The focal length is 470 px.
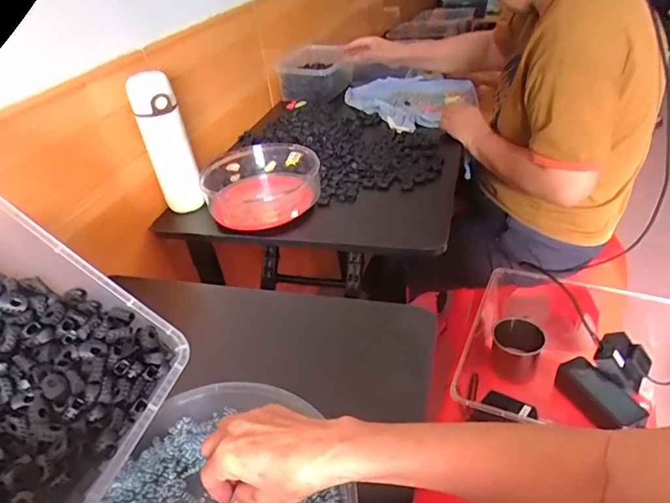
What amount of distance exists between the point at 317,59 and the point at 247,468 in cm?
127.6

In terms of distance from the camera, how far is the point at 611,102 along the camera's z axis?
2.534ft

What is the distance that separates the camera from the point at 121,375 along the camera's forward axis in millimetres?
408

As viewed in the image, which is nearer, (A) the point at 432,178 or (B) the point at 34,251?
(B) the point at 34,251

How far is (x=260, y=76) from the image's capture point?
1.229 metres

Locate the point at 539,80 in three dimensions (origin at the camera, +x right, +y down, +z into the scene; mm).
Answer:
(318, -265, 728)

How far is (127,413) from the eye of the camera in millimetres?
392

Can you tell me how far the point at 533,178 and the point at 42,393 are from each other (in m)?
0.739

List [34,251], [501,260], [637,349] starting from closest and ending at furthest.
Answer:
[34,251] → [637,349] → [501,260]

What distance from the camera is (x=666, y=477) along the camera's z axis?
0.303 meters

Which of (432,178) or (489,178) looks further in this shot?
(489,178)

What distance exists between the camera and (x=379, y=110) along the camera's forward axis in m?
1.146

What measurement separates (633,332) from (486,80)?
32.61 inches

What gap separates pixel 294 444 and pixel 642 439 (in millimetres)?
243

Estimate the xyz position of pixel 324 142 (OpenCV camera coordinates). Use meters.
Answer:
(-0.022, -0.226, 0.969)

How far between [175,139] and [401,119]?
524 mm

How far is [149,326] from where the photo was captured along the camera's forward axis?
43.9 cm

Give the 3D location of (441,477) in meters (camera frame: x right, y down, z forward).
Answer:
(0.078, 0.164, 0.341)

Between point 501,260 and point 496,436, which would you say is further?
point 501,260

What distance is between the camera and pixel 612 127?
2.807 feet

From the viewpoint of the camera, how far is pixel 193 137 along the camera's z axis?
133.6 cm

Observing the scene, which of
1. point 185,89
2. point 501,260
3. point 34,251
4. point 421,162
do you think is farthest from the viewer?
point 185,89

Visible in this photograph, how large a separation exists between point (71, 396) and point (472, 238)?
0.826 m
